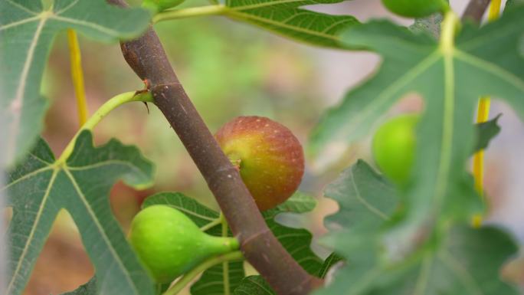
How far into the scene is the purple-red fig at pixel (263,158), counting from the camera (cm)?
57.4
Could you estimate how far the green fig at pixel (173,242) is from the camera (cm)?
51.7
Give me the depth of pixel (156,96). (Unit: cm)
54.0
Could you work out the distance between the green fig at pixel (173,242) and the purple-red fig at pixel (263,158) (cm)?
7.8
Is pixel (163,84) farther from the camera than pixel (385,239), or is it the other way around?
pixel (163,84)
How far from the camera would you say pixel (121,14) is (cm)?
49.0
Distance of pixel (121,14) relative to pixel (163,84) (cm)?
5.8
